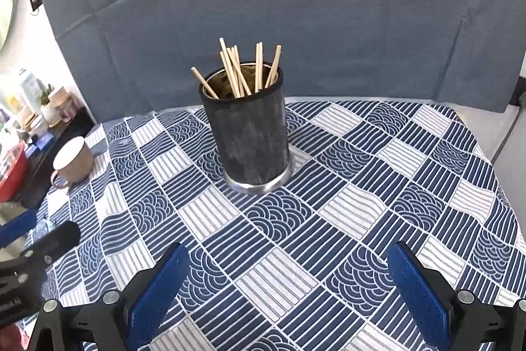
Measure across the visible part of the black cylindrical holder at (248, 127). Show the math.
Real size: about 9.6 cm
Endpoints: (212, 132), (285, 124)
Apparent size = sqrt((285 - 212)^2 + (132 - 124)^2) = 73 px
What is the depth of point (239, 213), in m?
0.358
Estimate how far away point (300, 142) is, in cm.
44.6
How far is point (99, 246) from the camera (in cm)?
32.2
